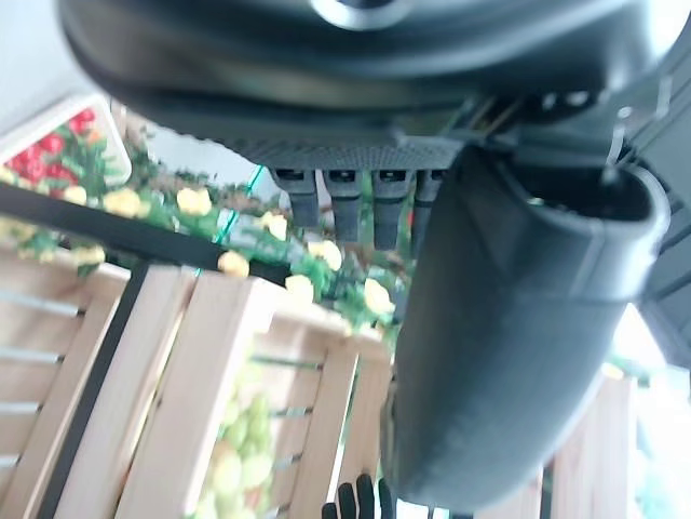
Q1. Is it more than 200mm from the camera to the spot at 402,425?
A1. No

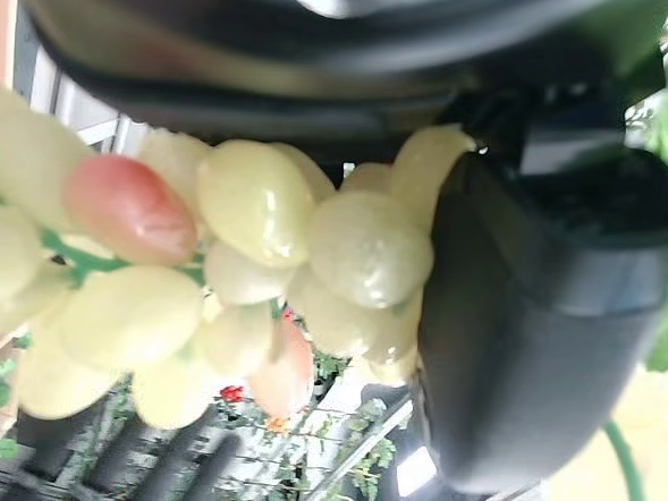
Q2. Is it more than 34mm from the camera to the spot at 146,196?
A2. Yes

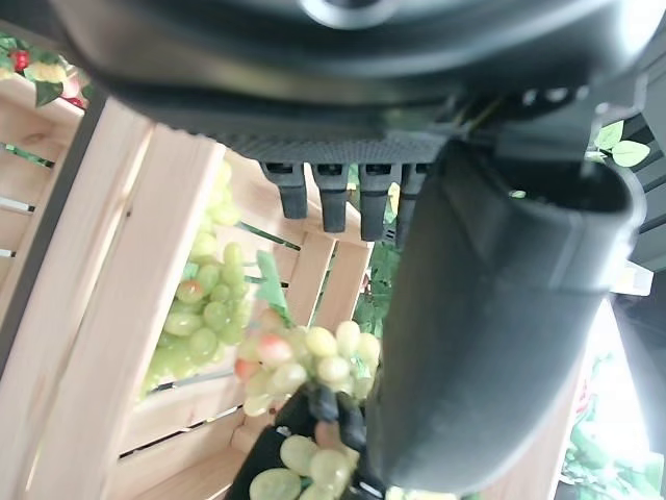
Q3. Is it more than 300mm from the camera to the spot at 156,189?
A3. No

